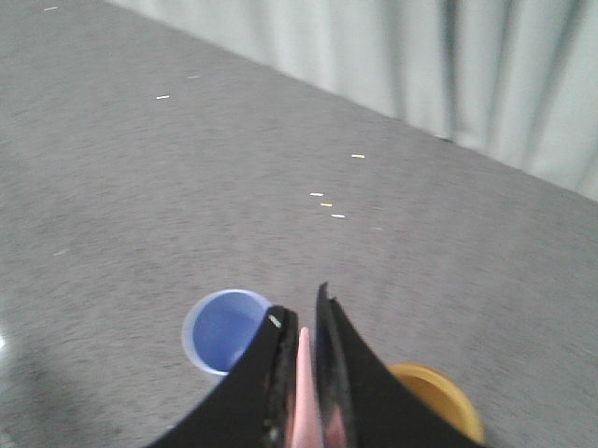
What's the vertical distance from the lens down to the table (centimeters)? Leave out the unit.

48

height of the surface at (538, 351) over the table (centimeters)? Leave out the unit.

0

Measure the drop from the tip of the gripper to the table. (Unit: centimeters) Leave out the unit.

37

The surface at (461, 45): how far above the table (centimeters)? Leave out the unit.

16

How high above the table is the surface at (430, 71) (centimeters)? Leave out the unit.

11

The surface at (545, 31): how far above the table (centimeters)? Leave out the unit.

20

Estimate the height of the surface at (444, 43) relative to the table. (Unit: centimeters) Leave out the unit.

16

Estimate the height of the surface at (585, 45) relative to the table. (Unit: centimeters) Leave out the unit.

20

